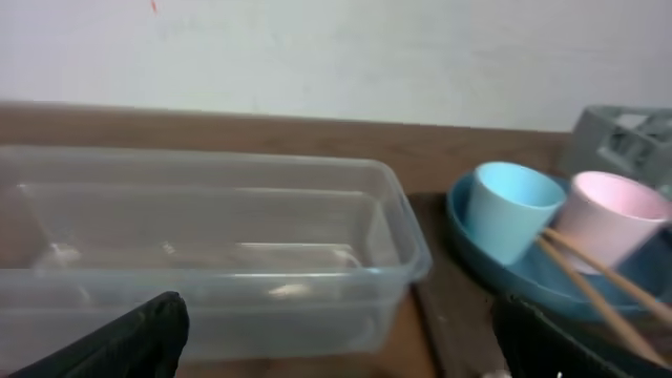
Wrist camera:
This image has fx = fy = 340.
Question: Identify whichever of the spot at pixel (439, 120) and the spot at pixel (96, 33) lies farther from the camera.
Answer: The farther one is the spot at pixel (439, 120).

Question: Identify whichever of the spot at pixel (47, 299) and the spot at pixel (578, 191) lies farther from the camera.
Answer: The farther one is the spot at pixel (578, 191).

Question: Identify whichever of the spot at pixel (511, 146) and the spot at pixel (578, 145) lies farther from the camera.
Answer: The farther one is the spot at pixel (511, 146).

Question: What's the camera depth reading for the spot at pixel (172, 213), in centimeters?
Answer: Around 30.5 centimeters.

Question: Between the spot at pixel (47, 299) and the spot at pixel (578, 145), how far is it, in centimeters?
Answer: Approximately 62.2 centimeters.

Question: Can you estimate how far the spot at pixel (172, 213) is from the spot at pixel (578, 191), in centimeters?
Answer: roughly 37.1 centimeters

